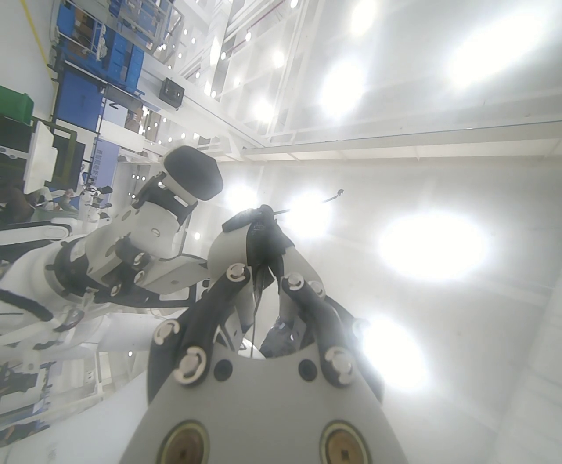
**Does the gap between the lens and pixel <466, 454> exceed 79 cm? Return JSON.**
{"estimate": true}

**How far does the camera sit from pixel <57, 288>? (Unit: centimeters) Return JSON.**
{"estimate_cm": 18}

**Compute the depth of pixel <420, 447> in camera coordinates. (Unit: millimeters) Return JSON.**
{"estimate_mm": 1598}

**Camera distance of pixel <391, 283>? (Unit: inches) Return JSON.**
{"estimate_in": 80}

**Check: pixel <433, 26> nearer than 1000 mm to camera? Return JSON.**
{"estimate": false}

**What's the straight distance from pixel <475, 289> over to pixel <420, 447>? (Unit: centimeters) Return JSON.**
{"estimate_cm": 136}

